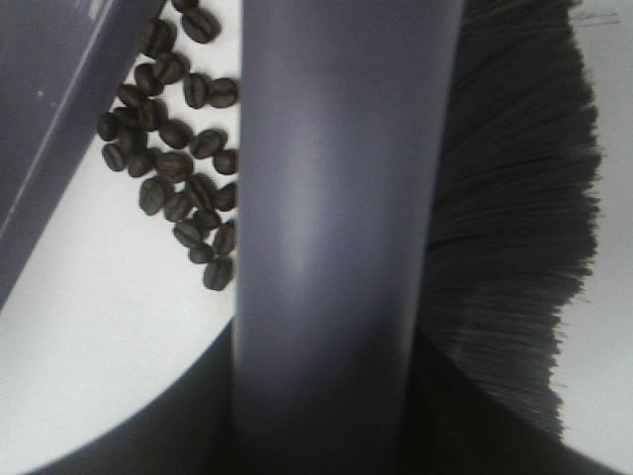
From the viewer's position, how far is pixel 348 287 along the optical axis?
3.16 inches

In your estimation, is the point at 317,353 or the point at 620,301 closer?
the point at 317,353

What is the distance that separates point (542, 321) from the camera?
135 millimetres

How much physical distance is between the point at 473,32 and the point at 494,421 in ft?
0.294

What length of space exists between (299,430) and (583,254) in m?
0.088

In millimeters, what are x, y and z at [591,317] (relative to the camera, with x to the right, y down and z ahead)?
(73, 25, 132)

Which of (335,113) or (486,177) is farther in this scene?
(486,177)

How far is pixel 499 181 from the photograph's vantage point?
12.9 centimetres

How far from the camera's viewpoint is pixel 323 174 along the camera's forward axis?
75 mm

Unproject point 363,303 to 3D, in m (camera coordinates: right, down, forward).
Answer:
(0.008, 0.014, 0.081)

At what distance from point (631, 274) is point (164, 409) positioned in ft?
0.382

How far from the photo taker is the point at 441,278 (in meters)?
0.139

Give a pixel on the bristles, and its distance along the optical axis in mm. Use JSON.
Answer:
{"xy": [514, 218], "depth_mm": 130}

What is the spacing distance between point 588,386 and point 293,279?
10.3 cm

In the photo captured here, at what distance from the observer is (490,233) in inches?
5.22

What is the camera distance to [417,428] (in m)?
0.085

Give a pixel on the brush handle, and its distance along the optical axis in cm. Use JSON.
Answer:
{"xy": [337, 229], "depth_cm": 7.7}

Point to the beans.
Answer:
(178, 157)

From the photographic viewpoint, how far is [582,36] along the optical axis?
116 mm

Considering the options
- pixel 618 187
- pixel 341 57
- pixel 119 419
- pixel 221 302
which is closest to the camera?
pixel 341 57
